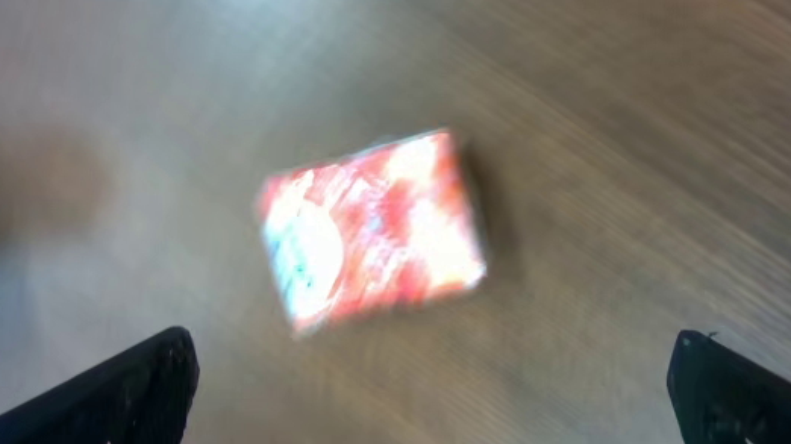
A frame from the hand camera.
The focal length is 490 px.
What distance is the red-and-white packet at pixel (372, 202) from the camera at (cm)? Just the number. 17.0
The red-and-white packet at pixel (372, 202), left or right of the fingertips, and how much (cm)? Just the number. Use signs: + is right. -2.2
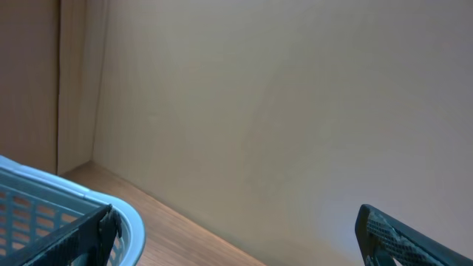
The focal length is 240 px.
What distance is the blue basket at pixel (45, 200) from the camera at (cm)? Just the number. 32.5
The blue basket at pixel (45, 200), left or right of the fingertips, and how much (cm)? Just the number. Positive means right. -26.2
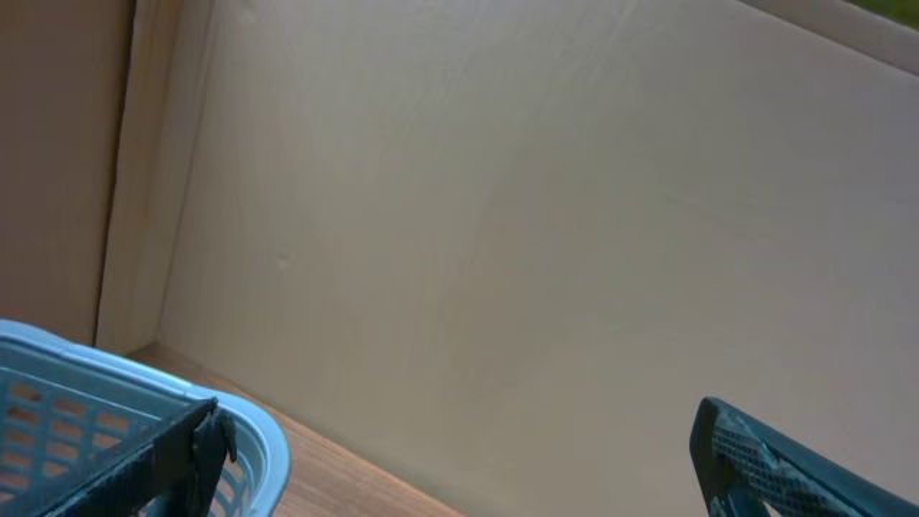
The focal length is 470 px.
What distance is the blue basket at pixel (81, 397) from the camera at (cm)? Just the number. 37.1
The blue basket at pixel (81, 397), left or right of the fingertips, and how much (cm)? Just the number. Positive means right. -30.5
